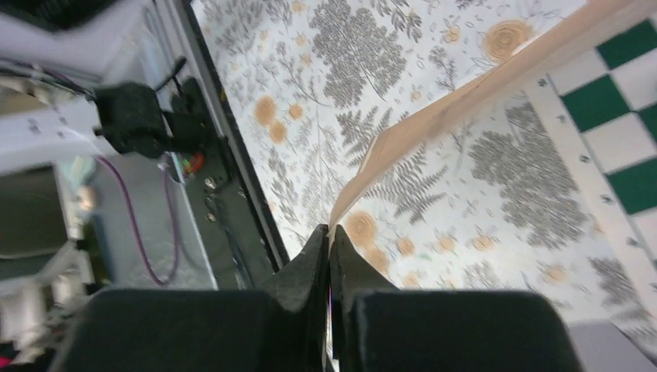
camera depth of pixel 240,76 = 0.495 m.
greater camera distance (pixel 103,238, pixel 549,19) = Pixel 103,238.
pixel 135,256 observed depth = 0.648 m.
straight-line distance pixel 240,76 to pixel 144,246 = 0.377 m.
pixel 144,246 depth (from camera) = 0.630 m.
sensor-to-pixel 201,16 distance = 0.543 m.
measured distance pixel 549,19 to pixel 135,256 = 0.731 m.
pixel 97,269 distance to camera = 0.720 m.
